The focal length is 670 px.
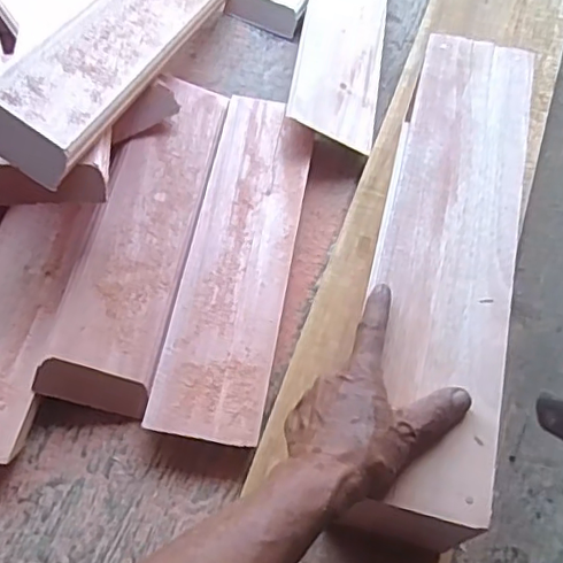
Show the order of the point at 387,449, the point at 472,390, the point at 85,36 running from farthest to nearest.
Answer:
the point at 85,36 → the point at 472,390 → the point at 387,449

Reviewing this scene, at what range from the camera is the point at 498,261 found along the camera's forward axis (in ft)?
1.845

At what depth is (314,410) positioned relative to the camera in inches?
18.70

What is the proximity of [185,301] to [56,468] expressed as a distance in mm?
202

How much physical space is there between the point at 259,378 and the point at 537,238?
1.231 feet

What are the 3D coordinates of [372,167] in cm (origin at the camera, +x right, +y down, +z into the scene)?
(10.6, -13.3, 77.9)

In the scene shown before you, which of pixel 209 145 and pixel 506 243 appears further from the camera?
pixel 209 145

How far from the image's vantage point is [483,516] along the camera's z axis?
0.467 m

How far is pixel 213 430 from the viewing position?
2.078 feet

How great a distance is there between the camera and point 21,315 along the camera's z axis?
2.238 ft

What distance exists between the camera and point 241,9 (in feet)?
3.036

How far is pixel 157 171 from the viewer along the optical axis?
0.753 meters

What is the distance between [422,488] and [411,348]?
0.344 feet

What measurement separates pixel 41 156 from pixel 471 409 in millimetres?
425

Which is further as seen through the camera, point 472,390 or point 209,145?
point 209,145

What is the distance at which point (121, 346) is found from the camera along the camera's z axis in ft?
2.160

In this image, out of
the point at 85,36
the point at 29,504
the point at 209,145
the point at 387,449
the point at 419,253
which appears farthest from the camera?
the point at 209,145

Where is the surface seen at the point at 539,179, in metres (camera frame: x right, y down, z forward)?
(0.318, -0.125, 0.827)

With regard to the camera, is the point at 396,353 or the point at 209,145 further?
the point at 209,145

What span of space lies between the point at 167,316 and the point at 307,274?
0.545ft

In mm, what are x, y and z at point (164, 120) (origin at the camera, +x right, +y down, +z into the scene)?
(-136, -189, 778)

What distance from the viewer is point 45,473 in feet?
2.100

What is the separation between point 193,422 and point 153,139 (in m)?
0.332
